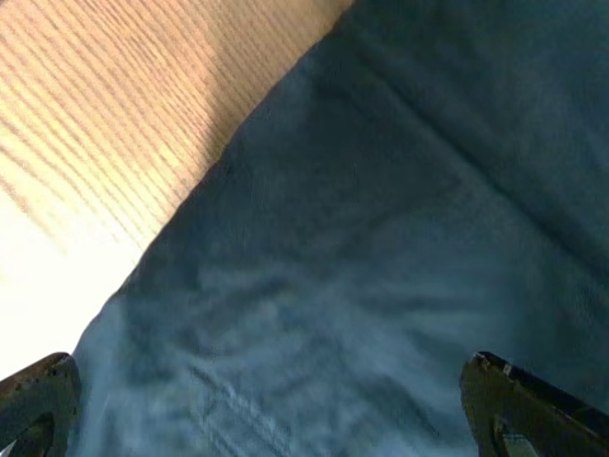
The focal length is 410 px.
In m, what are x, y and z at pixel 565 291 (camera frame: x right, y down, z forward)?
(0.113, 0.027, 0.188)

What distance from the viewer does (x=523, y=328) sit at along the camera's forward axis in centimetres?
17.9

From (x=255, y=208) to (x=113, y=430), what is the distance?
9.6 centimetres

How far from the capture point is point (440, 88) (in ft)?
0.602

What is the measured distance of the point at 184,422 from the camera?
145 mm

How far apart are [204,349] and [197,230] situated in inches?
1.74

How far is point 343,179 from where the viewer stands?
0.172 meters

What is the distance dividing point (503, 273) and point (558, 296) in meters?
0.031

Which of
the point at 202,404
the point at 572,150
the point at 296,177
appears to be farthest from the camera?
the point at 572,150

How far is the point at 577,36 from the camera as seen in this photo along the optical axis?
194 mm

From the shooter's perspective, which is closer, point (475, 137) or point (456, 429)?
point (456, 429)

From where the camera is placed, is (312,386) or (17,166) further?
(17,166)

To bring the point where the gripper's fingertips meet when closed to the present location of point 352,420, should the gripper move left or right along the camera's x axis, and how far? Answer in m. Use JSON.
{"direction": "right", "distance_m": 0.026}

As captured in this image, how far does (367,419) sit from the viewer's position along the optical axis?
0.529 feet

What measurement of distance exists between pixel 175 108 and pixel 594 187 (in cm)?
19.9

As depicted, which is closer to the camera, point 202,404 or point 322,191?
point 202,404

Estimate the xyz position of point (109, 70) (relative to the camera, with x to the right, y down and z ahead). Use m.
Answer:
(-0.097, -0.079, 0.198)

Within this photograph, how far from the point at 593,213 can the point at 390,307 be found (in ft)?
0.341

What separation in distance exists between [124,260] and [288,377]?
10.8 centimetres

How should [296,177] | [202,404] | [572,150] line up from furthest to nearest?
[572,150], [296,177], [202,404]

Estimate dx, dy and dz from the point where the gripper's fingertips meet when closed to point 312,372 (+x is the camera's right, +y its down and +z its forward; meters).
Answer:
(0.011, 0.022, 0.064)

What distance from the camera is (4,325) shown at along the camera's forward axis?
0.650 ft

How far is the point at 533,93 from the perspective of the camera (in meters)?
0.190

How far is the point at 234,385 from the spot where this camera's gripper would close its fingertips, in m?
0.063

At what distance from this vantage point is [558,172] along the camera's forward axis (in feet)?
0.620

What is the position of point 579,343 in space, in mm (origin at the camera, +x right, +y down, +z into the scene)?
(119, 50, 187)

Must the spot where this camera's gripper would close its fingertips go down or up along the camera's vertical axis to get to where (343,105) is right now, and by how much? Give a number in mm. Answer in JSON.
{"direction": "up", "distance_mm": 85}
